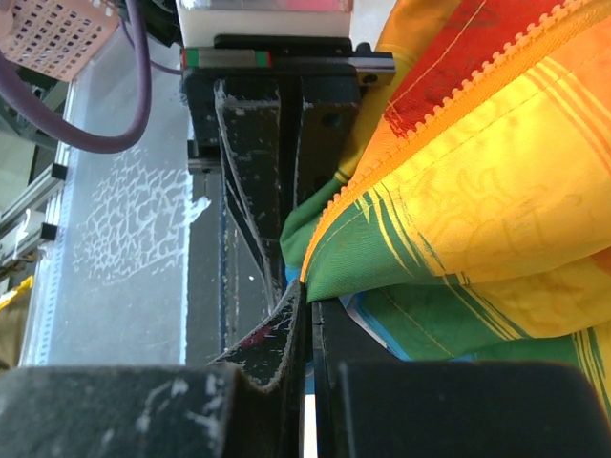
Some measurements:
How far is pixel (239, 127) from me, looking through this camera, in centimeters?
About 14.5 centimeters.

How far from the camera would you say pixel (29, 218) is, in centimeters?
About 78.9 centimeters.

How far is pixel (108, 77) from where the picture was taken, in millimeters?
About 761 millimeters.

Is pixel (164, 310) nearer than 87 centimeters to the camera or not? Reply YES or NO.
YES.

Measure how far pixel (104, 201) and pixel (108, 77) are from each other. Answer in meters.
About 0.276 meters.

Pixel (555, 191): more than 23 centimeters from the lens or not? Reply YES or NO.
NO.

